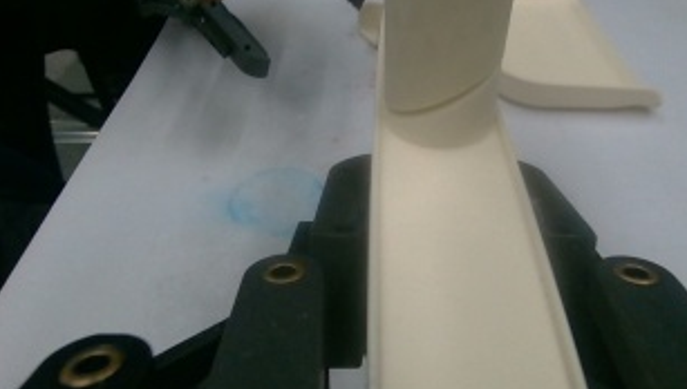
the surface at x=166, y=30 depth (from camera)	37 cm
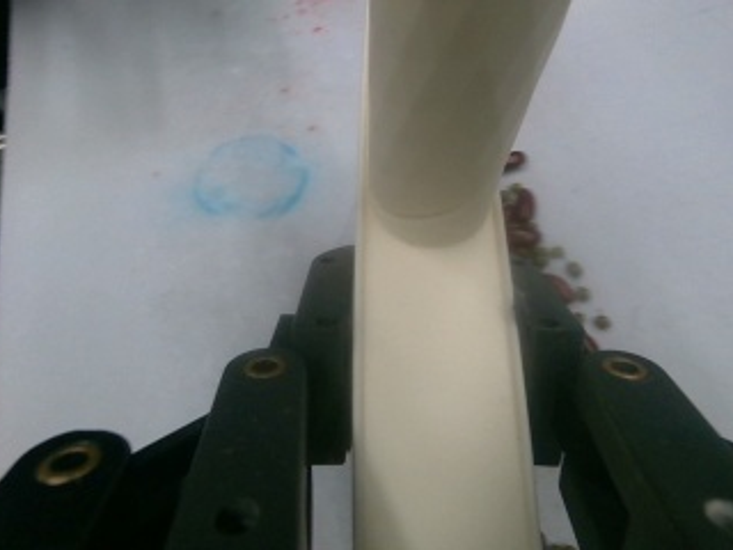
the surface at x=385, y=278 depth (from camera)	9 cm
